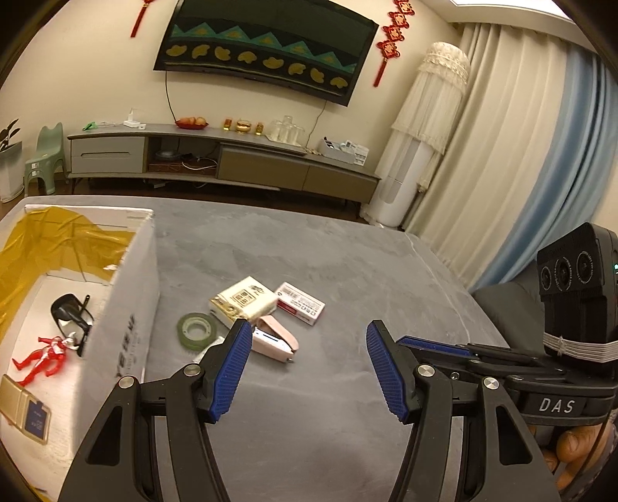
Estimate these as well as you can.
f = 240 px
1. Please provide the camera-relative position of the green tape roll as an (x, y, z) triple in centimeters, using the convention x right, y forward, z up.
[-13.4, 25.5, -6.9]
